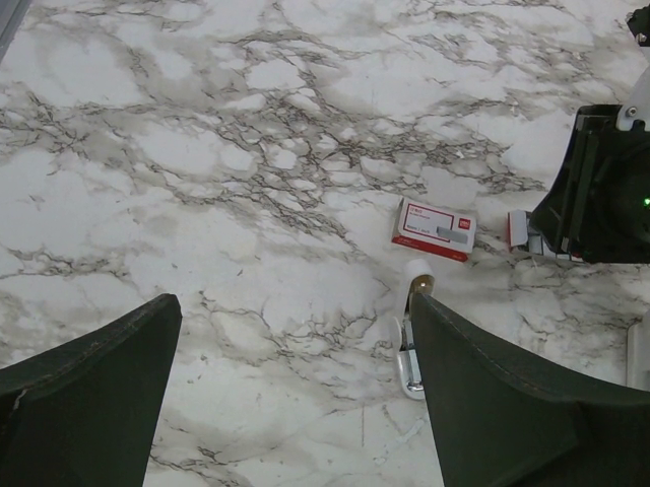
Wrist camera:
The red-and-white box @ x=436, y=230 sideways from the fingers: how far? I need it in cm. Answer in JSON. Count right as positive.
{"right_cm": 11.4}
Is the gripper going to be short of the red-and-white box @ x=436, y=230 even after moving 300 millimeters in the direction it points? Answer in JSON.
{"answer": false}
